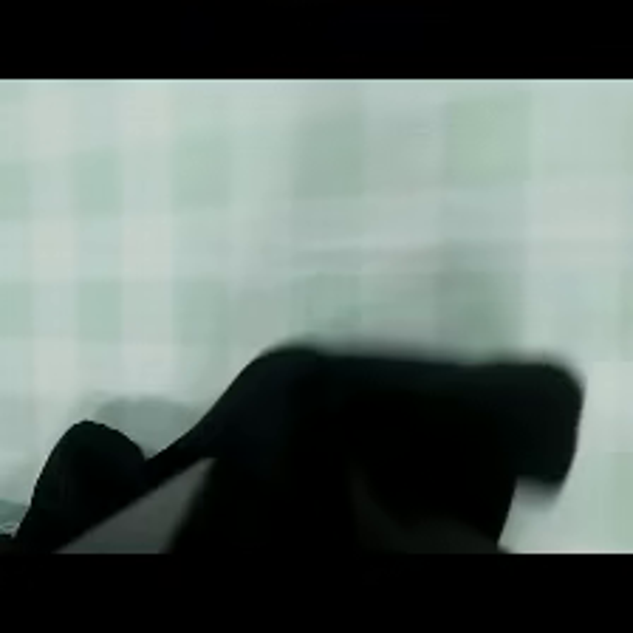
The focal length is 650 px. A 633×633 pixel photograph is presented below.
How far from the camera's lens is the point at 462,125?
297 millimetres

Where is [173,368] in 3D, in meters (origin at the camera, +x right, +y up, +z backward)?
(-0.060, -0.010, -0.386)

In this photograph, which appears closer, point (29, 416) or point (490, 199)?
point (490, 199)

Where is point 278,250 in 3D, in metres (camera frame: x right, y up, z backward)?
(0.002, 0.054, -0.346)

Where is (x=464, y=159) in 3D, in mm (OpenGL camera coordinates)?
(87, 88, -298)

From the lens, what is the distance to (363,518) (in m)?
0.179

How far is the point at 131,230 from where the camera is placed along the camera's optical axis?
390 mm

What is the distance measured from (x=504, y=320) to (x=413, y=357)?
0.147 ft

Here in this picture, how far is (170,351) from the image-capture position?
385mm

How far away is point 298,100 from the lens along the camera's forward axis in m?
0.332

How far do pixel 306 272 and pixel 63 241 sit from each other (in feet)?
0.564

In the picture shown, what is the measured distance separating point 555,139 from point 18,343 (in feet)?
1.143

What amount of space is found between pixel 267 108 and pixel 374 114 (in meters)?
0.061

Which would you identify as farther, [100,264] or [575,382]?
[100,264]

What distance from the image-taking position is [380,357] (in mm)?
320

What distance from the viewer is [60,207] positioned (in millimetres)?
413

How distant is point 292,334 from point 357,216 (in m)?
0.071

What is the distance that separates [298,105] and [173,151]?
3.19 inches

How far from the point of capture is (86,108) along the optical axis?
15.57 inches

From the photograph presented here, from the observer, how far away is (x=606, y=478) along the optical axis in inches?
11.11

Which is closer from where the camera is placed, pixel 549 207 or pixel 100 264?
pixel 549 207
